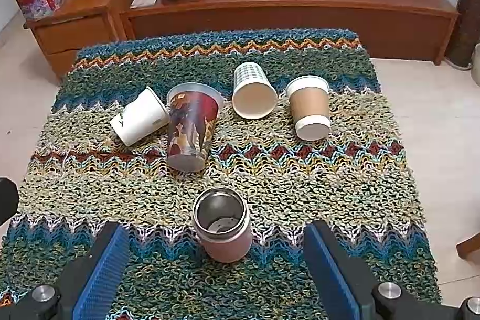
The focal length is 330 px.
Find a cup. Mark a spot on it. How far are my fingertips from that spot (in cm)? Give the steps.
Where the fingertips would meet: at (220, 231), depth ≈ 12.9 cm
Cup: at (307, 92), depth ≈ 47.8 cm
Ahead = object depth - fingertip depth = 47.8 - 12.9 = 34.9 cm
Right of the fingertips ≈ 13.5 cm
Down from the fingertips ≈ -11.2 cm
Straight-line distance = √(ahead² + right² + down²) = √(34.9² + 13.5² + (-11.2)²) = 39.1 cm
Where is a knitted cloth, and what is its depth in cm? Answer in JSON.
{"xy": [193, 317], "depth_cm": 35.8}
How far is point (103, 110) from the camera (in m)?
0.595
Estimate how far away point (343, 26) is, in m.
1.430
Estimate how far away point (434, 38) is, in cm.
141.3
